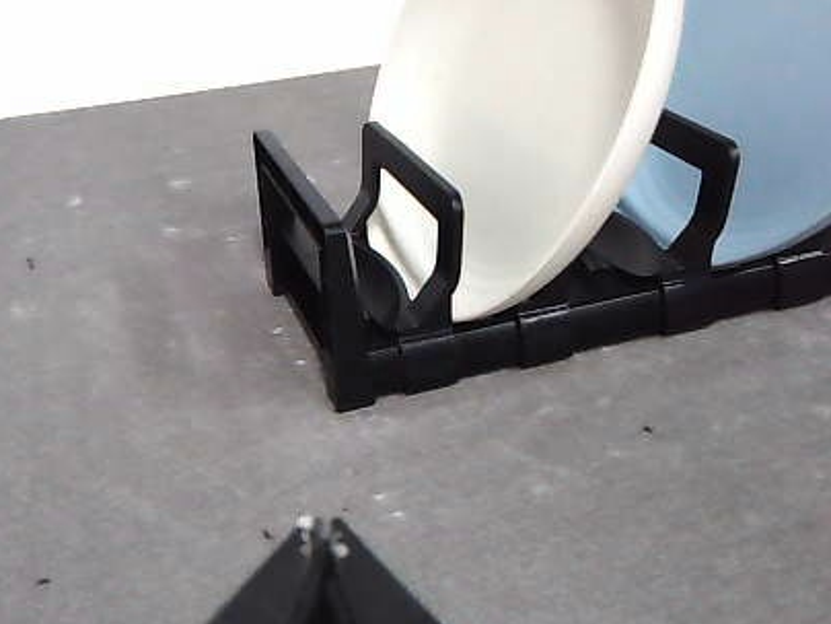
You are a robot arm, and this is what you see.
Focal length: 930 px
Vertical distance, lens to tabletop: 8.4 inches.
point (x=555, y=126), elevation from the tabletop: 3.4 inches.
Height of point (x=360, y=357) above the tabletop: 0.8 inches.
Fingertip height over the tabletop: 4.7 inches.
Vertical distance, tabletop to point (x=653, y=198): 0.9 inches.
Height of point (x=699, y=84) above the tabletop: 2.8 inches.
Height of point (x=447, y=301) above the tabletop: 1.2 inches.
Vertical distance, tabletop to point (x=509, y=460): 0.0 inches.
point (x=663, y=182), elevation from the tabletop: 1.1 inches.
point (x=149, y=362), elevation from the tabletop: 0.0 inches.
